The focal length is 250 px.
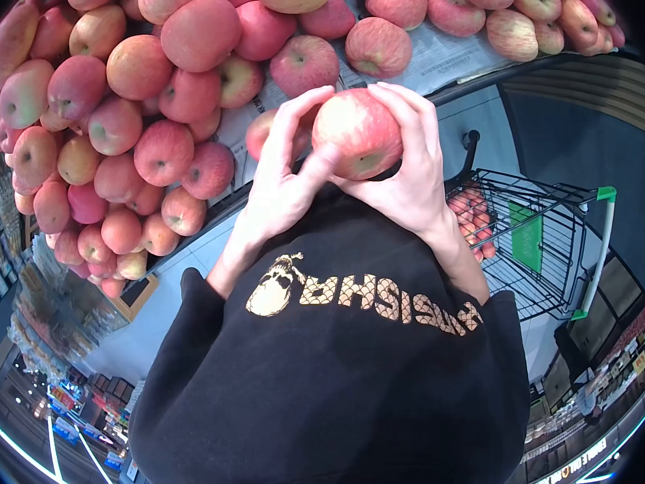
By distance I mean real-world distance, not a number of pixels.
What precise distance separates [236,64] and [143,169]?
0.164 meters

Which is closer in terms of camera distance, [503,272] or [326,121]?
[326,121]

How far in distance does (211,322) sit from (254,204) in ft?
0.420

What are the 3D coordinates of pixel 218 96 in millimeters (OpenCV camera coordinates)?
(-118, -168, 232)

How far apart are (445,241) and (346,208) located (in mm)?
117

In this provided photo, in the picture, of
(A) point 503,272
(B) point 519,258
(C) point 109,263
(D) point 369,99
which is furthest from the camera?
(A) point 503,272

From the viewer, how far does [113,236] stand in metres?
0.276

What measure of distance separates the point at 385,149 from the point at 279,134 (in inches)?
3.26

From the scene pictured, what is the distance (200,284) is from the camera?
269 mm

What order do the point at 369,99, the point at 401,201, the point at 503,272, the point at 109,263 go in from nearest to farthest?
the point at 369,99, the point at 401,201, the point at 109,263, the point at 503,272

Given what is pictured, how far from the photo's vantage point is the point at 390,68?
216 millimetres

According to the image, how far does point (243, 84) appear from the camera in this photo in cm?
23.5

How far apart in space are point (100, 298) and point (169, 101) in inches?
73.18

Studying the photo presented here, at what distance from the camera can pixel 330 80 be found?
0.756 feet

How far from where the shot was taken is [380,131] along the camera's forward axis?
0.533 ft

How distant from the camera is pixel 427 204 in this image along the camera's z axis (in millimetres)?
203

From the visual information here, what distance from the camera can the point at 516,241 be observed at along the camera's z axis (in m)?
0.725

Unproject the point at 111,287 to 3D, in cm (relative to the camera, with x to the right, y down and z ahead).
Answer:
(-52.9, 11.6, 44.6)

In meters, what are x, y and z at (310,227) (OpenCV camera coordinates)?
(-0.012, -0.015, 0.253)

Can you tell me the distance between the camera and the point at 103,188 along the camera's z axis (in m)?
0.223

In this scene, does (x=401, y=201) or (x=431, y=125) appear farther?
(x=401, y=201)

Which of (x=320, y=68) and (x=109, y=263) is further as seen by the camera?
(x=109, y=263)

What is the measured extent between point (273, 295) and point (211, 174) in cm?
19.5
